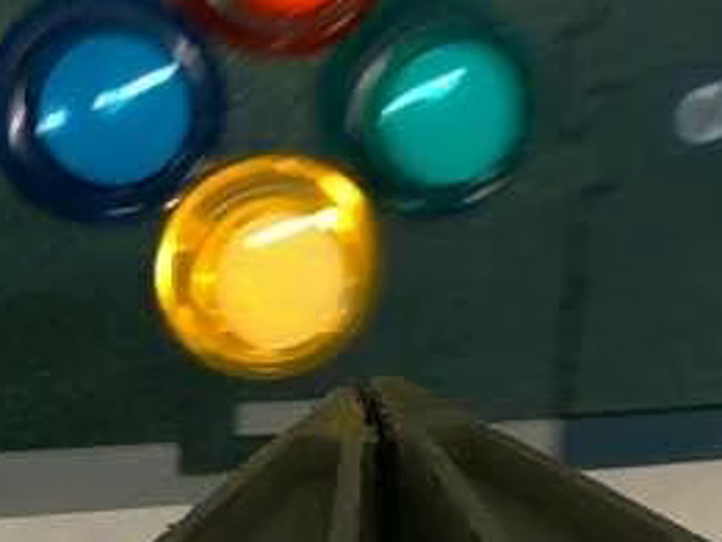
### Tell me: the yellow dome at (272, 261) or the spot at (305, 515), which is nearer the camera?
The spot at (305, 515).

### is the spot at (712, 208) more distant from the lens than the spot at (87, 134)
Yes.

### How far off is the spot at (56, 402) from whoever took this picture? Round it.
17cm.

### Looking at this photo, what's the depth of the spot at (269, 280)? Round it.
17cm.

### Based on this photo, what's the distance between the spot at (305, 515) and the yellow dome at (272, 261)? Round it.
7cm.

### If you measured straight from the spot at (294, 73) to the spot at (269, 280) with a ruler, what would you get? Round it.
3cm.

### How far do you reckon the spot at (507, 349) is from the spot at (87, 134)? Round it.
8cm.

